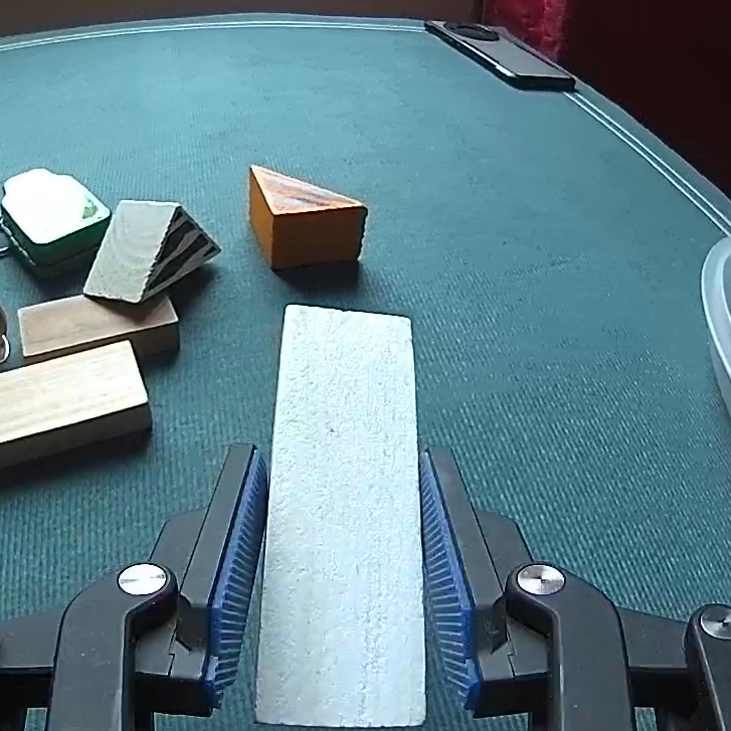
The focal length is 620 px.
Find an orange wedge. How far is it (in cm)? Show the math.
Location: (306, 232)
Edge pixels: (284, 271), (314, 184)
Span in the image = √((314 − 284)² + (271 − 184)²) = 92 px
Physical span ≈ 4.0 cm
Depth = focal length × physical span / span in the image = 620 × 4.0 / 92 = 27.0 cm
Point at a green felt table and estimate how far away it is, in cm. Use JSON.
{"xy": [537, 242], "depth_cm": 31.2}
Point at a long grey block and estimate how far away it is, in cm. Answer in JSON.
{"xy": [343, 504], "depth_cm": 11.3}
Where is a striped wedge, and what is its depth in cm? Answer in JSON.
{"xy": [150, 262], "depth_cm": 22.3}
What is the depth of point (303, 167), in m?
0.340
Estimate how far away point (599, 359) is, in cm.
25.1
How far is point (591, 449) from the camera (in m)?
0.214
